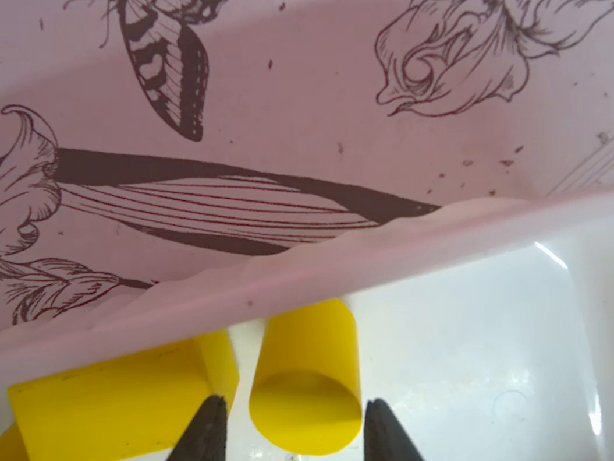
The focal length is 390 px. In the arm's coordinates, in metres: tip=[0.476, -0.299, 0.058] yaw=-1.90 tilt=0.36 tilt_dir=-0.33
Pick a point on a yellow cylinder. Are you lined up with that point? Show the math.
Yellow cylinder: pixel (305, 401)
Spot straight below the gripper: (298, 401)
Gap right in the picture ~ 0.001 m
Gap up in the picture ~ -0.001 m
Picture right, in the arm's axes = (cos(yaw), sin(yaw)) = (cos(-1.90), sin(-1.90)) = (-0.323, -0.946)
Picture up, in the arm's axes = (-sin(yaw), cos(yaw)) = (0.946, -0.323)
Move = gap right * picture right + gap up * picture up = 0.001 * (-0.323, -0.946) + (-0.001) * (0.946, -0.323) = (-0.001, -0.001) m
Goal = tip + move = (0.476, -0.299) + (-0.001, -0.001) = (0.475, -0.300) m
Length of the move = sqrt((-0.001)**2 + (-0.001)**2) = 0.001 m
Lined up (within 0.02 m)? 0.001 < 0.02, so yes
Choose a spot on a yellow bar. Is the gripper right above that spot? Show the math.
Yellow bar: pixel (109, 416)
Spot straight below the gripper: (298, 401)
Gap right in the picture ~ -0.053 m
Gap up in the picture ~ -0.008 m
Picture right, in the arm's axes = (cos(yaw), sin(yaw)) = (cos(-1.90), sin(-1.90)) = (-0.323, -0.946)
Picture up, in the arm's axes = (-sin(yaw), cos(yaw)) = (0.946, -0.323)
Move = gap right * picture right + gap up * picture up = -0.053 * (-0.323, -0.946) + (-0.008) * (0.946, -0.323) = (0.010, 0.053) m
Goal = tip + move = (0.476, -0.299) + (0.010, 0.053) = (0.486, -0.246) m
Length of the move = sqrt(0.010**2 + 0.053**2) = 0.054 m
Lined up (within 0.02 m)? 0.054 >= 0.02, so no
